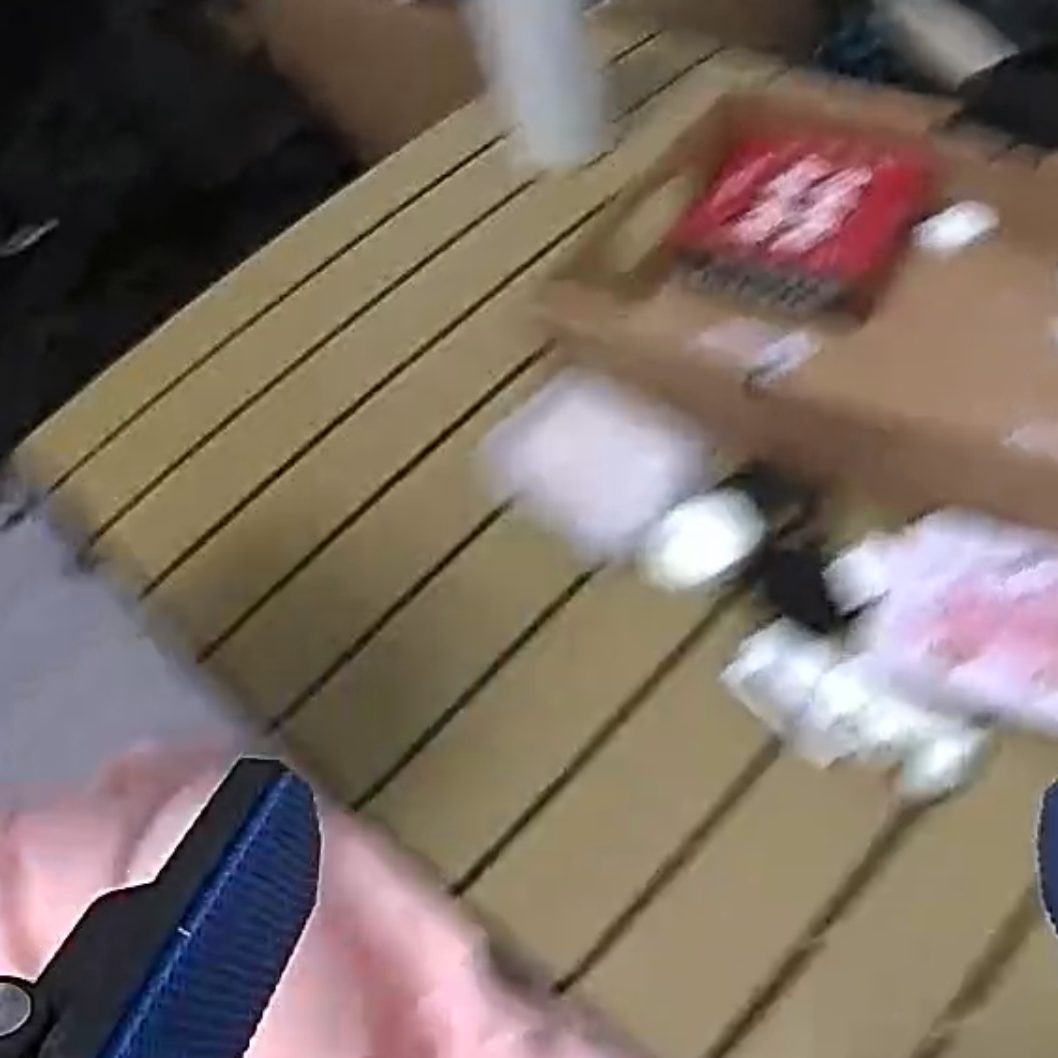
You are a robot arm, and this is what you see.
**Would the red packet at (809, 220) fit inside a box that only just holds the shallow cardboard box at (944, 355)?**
yes

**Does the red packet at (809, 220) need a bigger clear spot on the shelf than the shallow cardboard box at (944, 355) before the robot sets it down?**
no

